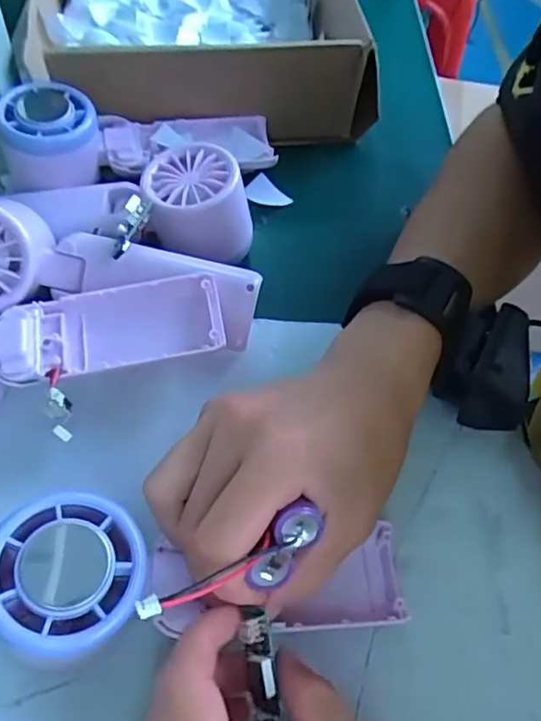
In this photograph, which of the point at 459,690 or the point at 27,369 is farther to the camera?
the point at 27,369

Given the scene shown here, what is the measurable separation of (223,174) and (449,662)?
0.259 m

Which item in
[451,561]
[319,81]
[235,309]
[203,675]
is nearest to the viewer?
[203,675]

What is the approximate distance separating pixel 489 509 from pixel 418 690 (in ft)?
0.295

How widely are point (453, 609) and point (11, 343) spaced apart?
0.232m

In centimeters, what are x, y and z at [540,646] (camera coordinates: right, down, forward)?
(11.6, 12.4, 25.8)

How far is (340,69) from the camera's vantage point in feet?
1.291

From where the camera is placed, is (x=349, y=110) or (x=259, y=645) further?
(x=349, y=110)

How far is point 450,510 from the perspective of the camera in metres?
0.289

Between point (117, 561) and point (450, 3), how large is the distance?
4.773ft

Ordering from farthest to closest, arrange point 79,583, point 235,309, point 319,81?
point 319,81 → point 235,309 → point 79,583

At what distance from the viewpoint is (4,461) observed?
282 mm

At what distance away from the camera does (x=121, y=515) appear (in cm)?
22.5

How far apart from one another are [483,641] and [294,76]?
344 mm

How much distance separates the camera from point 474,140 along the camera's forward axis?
0.359 meters

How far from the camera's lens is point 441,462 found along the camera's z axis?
0.989 feet

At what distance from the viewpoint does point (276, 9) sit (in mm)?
485

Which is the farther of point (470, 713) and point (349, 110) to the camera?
point (349, 110)

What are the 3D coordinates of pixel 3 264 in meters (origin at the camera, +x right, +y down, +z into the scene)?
(-0.129, -0.046, 0.292)

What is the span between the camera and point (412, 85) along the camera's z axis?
1.617 feet

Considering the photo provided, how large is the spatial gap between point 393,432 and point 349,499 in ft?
0.118

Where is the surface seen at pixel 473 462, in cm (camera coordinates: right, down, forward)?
(10.3, 5.2, 30.5)

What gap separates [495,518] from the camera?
28.9 cm
